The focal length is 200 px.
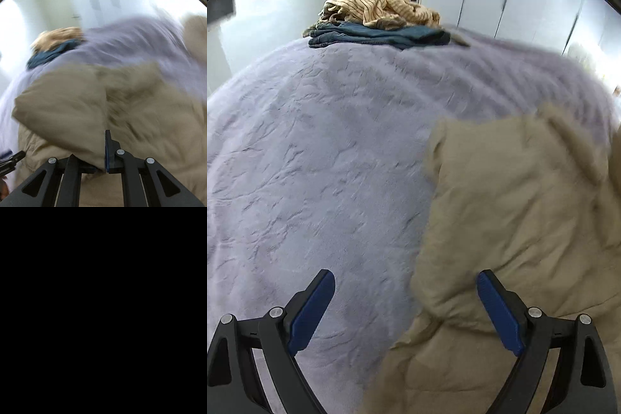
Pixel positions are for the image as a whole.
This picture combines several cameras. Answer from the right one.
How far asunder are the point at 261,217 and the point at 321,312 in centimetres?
16.0

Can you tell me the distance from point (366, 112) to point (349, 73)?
0.304 ft

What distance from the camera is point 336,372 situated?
0.403 ft

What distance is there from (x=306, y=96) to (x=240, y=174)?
0.493 feet

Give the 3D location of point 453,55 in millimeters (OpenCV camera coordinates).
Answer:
(83, -310, 308)

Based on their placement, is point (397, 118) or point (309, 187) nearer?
point (309, 187)

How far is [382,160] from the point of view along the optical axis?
0.741 feet

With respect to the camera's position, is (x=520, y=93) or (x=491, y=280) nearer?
(x=491, y=280)

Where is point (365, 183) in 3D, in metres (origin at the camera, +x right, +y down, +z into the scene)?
(-0.053, -0.026, 0.210)

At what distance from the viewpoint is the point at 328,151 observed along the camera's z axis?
215 millimetres

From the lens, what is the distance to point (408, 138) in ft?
0.803

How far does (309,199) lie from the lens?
190 mm

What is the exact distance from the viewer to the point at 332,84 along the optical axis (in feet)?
0.784

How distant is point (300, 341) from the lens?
58 mm

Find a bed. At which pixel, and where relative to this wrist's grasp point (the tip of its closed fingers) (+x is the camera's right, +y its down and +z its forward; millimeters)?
(292, 174), offset (-136, -81, 69)

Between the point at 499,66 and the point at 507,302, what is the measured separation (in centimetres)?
49.0

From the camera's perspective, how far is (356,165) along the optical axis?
21.6 centimetres

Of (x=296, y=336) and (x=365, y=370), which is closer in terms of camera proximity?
(x=296, y=336)
